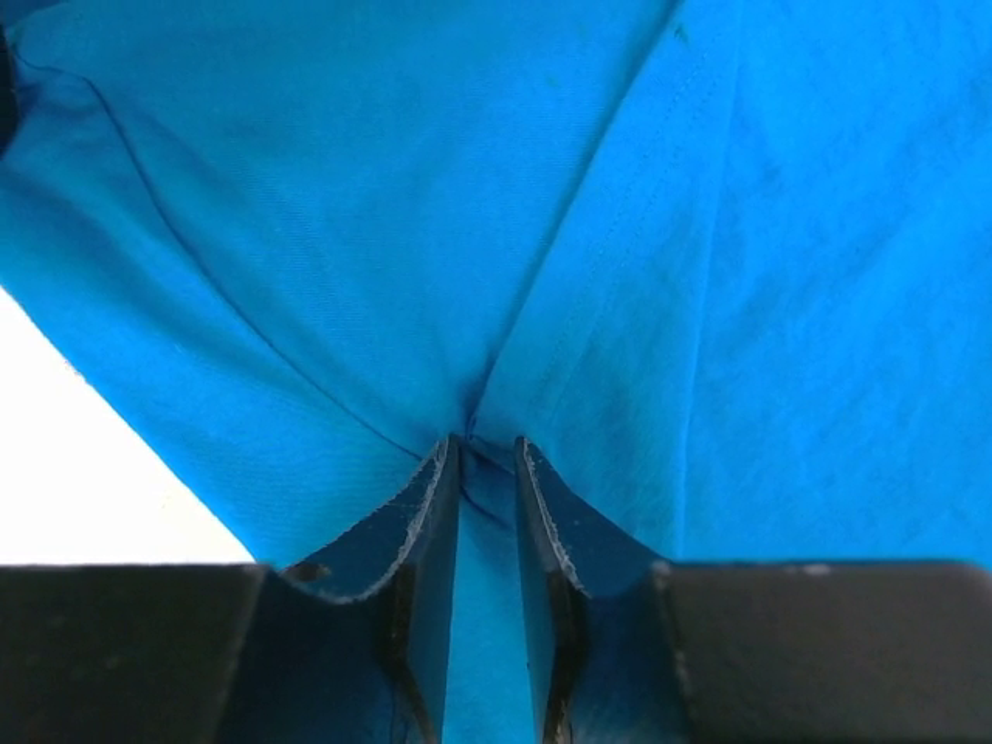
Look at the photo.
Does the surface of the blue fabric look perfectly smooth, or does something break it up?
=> It is broken up by folds, creases and faint lines of stitching.
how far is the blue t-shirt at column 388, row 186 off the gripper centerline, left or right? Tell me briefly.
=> From here, 23 mm to the left.
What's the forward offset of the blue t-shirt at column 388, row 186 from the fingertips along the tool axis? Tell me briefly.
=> 49 mm from the fingertips.
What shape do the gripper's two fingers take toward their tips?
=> Tapered, narrowing to the tips
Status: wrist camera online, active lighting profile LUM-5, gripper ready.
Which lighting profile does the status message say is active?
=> The active lighting profile is LUM-5.
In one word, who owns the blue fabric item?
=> The photo can't show who owns it, so I can't tell.
